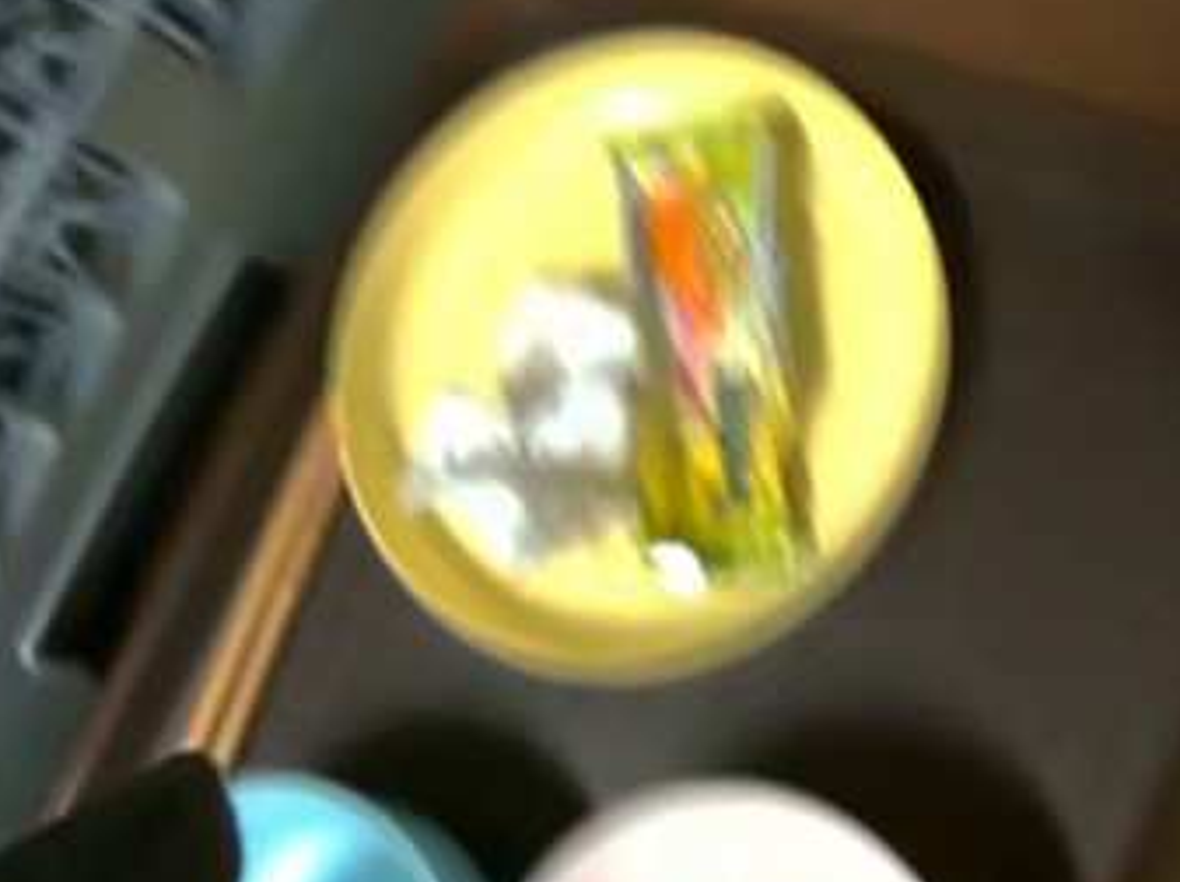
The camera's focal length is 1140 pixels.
From the image, the width of the pale-yellow plate @ (495, 211) is estimated at 185 mm.
The z-distance from the camera to the bowl @ (698, 852) is 292 mm.
Judging by eye, the pale-yellow plate @ (495, 211) is 362 mm from the camera.
